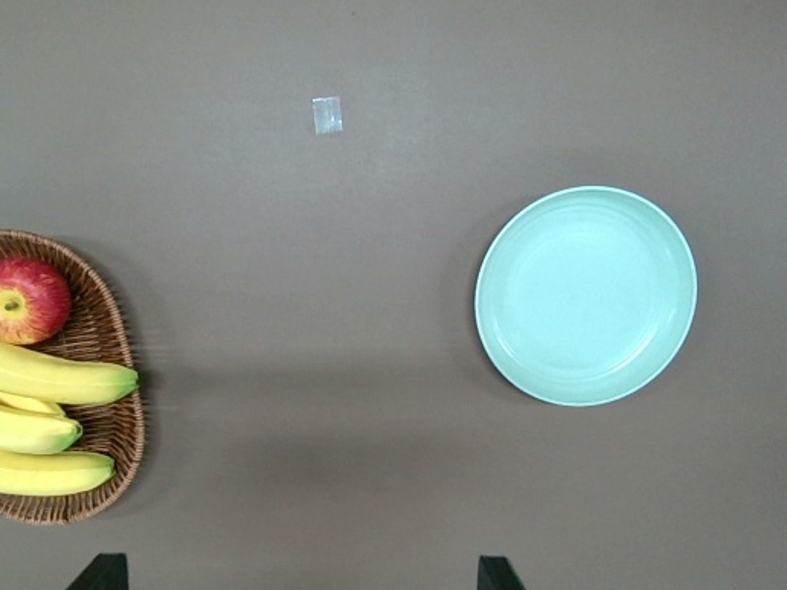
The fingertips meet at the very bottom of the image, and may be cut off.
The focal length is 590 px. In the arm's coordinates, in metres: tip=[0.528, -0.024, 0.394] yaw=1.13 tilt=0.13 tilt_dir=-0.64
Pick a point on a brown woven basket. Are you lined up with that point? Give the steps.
Brown woven basket: pixel (109, 355)
Spot straight below the gripper: (341, 323)
Gap right in the image ≈ -0.211 m
Gap up in the image ≈ -0.023 m
Image right, in the arm's axes = (cos(yaw), sin(yaw)) = (cos(1.13), sin(1.13)) = (0.427, 0.904)
Image up, in the arm's axes = (-sin(yaw), cos(yaw)) = (-0.904, 0.427)
Move = gap right * image right + gap up * image up = -0.211 * (0.427, 0.904) + (-0.023) * (-0.904, 0.427) = (-0.069, -0.201) m
New position = tip + move = (0.528, -0.024) + (-0.069, -0.201) = (0.459, -0.225) m
Distance to move = sqrt((-0.069)^2 + (-0.201)^2) = 0.213 m
Lined up (within 0.02 m)? 0.213 >= 0.02, so no
